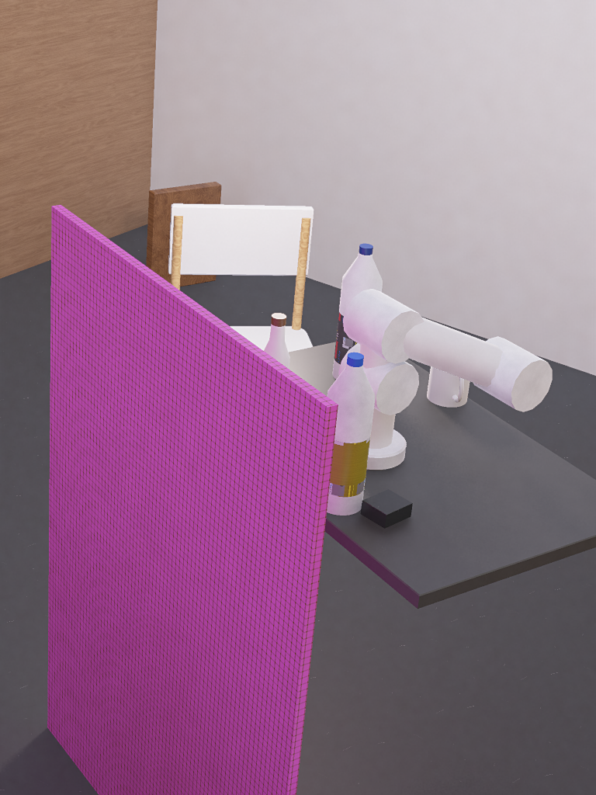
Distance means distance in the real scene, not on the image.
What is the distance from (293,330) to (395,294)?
4.791 feet

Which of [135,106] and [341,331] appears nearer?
[341,331]

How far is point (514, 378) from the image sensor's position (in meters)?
2.780

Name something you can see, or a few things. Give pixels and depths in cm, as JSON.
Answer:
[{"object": "box", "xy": [386, 508], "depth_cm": 272.4}]

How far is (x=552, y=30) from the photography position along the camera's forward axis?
16.809ft

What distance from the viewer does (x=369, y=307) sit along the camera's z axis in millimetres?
2811

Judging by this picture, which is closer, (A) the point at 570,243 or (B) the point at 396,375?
(B) the point at 396,375

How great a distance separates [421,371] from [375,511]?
0.688 meters

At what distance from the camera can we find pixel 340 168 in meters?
5.829

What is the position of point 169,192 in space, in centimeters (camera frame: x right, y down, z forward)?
(-49.8, -79.5, 567.7)

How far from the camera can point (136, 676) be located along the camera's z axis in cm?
297.2

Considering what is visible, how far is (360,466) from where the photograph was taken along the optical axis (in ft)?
8.907

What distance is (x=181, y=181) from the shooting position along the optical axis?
6.323 metres

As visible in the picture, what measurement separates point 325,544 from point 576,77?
78.08 inches

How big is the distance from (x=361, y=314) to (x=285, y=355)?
249 mm

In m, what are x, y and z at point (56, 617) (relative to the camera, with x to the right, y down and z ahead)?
(-0.541, 0.492, 3.276)

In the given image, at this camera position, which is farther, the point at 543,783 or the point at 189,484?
the point at 543,783

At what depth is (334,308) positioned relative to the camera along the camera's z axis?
5836 mm
